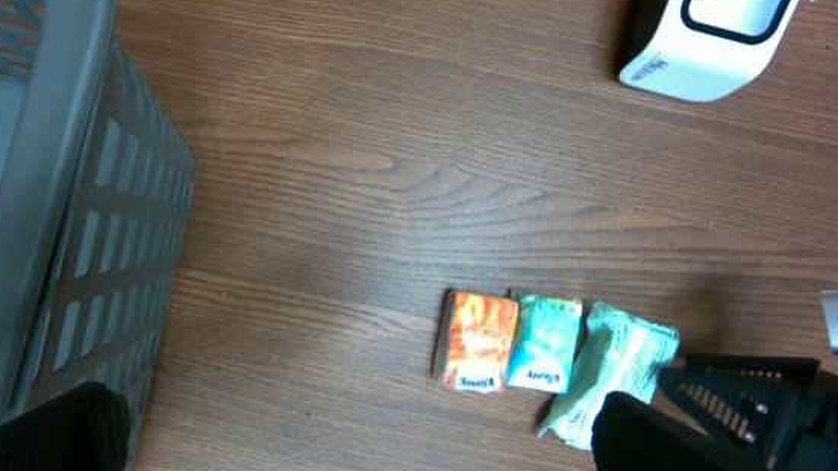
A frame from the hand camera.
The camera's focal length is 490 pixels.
The tool-frame vertical offset from the gripper line to the grey plastic basket at <31, 159> comes out to 4 centimetres up.
Relative to the gripper, the grey plastic basket at <31, 159> is on the left.
In this image, the depth of the grey plastic basket at <31, 159> is roughly 12 centimetres.
